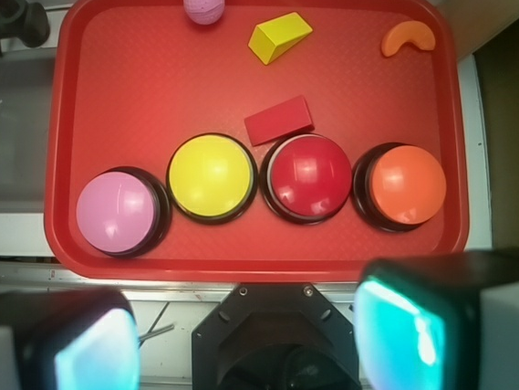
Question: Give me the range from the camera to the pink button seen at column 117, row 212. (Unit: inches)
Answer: 10.2in.

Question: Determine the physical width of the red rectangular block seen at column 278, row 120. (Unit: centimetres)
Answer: 3.3cm.

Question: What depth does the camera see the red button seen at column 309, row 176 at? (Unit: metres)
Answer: 0.269m.

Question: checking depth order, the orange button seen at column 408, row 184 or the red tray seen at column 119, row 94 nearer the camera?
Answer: The orange button.

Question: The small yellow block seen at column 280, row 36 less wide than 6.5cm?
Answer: Yep.

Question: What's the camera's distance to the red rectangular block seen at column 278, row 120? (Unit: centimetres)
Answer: 29.1cm.

